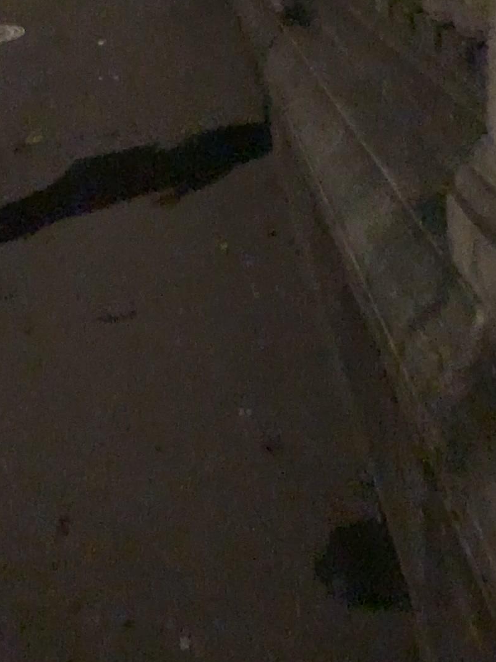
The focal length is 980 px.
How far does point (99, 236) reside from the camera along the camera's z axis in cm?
346

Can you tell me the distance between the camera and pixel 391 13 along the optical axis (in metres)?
2.49

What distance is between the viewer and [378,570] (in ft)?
6.14

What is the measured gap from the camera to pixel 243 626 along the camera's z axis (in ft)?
5.88

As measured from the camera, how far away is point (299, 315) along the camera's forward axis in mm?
2738

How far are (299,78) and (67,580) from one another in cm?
191

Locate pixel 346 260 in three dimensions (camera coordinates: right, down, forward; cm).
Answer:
(20, -15, 201)

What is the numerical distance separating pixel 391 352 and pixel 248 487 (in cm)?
60

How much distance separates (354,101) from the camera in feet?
8.60

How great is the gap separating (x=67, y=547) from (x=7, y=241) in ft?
5.69

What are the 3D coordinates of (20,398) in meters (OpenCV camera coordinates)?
(-0.58, 0.17, 2.57)

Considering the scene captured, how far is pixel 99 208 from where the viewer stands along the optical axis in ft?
12.1

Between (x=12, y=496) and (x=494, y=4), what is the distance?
1.45 metres

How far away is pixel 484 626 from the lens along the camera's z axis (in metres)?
1.18

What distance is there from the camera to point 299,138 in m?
2.75

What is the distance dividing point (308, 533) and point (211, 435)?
42 cm

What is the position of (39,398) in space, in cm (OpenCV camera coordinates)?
(-53, 17, 256)
